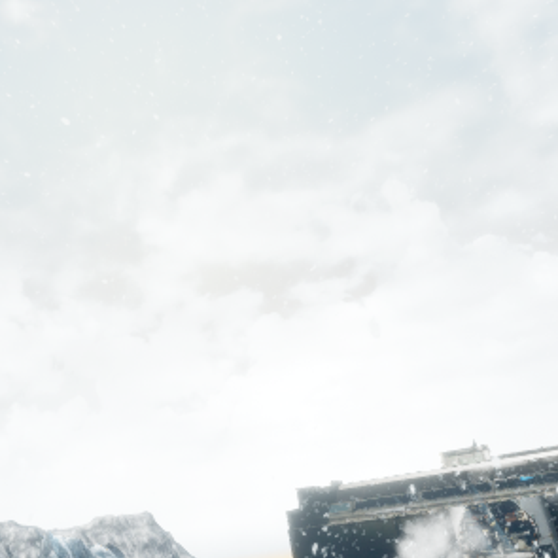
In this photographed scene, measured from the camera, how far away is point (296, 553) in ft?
112

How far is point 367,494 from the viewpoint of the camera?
35494mm

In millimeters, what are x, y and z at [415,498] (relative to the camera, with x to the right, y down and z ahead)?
(7592, 13166, 38939)

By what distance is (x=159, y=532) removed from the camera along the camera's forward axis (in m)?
32.1

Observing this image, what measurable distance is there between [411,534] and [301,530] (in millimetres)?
5808

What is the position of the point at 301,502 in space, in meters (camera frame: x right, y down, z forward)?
(0.85, 13.08, 37.01)

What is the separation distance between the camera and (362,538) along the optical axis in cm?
3286

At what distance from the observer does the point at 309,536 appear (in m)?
34.0

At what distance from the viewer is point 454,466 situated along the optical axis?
35.7 metres

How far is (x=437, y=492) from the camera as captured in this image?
38361mm

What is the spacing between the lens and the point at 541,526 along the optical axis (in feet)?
96.9

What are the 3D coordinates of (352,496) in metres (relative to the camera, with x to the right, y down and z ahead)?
(3.63, 12.20, 35.82)

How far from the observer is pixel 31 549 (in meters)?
27.6
